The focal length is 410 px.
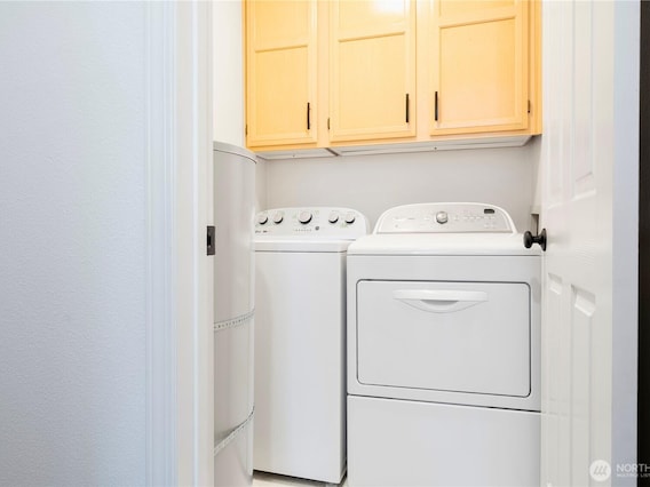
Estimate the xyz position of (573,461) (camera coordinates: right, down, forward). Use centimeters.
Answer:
(49, 43, 80)

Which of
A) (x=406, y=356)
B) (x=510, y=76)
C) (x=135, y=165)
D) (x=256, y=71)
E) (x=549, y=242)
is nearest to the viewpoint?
(x=135, y=165)

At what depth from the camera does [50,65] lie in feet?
2.80

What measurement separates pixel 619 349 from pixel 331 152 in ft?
6.29

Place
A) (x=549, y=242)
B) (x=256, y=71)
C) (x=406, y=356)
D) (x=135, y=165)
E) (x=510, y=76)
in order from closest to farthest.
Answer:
(x=135, y=165), (x=549, y=242), (x=406, y=356), (x=510, y=76), (x=256, y=71)

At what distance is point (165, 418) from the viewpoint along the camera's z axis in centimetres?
75

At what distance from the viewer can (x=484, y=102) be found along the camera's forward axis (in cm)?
188

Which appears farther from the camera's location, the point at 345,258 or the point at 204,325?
the point at 345,258

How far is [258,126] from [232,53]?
0.39 meters

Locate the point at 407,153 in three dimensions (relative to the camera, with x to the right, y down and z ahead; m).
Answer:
(0.47, -0.51, 2.31)

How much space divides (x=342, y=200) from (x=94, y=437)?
5.97 feet

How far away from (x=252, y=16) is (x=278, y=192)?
3.18 feet

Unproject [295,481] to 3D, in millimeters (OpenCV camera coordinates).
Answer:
(-119, 975, 1668)

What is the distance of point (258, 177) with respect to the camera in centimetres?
243

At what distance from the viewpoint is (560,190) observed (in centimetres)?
95

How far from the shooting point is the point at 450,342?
141 centimetres

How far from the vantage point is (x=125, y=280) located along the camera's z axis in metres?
0.78

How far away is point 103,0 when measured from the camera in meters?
0.81

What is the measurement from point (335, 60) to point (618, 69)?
1.72 meters

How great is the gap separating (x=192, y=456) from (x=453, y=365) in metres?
0.93

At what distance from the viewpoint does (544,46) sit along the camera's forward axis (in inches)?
45.4

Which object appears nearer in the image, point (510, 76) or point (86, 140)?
point (86, 140)
